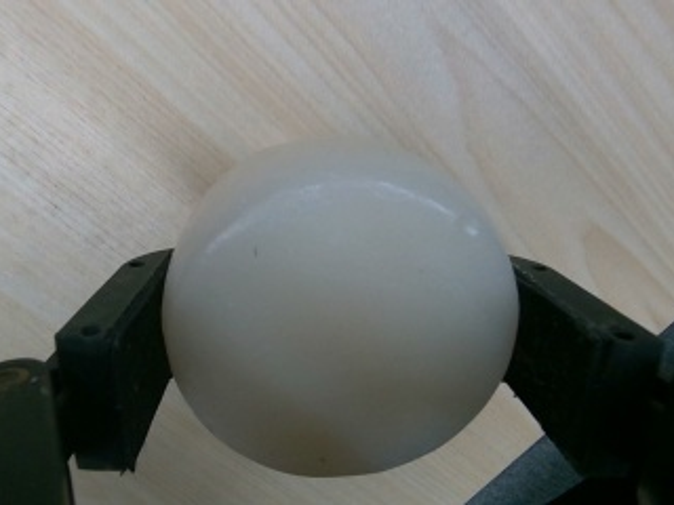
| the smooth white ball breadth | 6.3 centimetres |
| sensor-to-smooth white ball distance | 7.5 centimetres |
